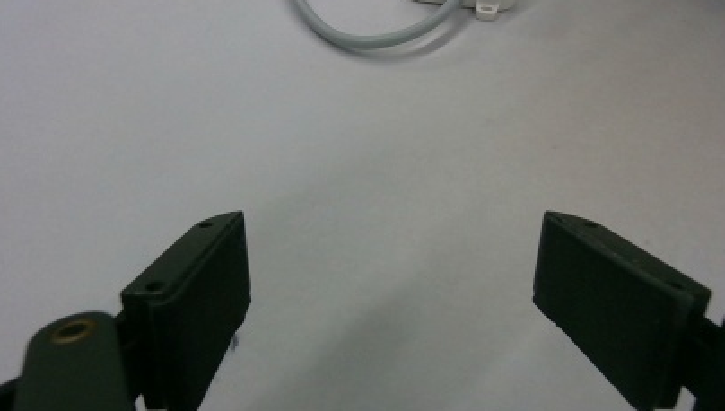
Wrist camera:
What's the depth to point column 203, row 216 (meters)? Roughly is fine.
0.18 m.
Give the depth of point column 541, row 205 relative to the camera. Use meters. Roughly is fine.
0.17 m.
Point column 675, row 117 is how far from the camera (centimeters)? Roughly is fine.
19 cm.
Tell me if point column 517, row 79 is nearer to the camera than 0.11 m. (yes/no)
No.
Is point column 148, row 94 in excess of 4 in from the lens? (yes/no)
Yes.
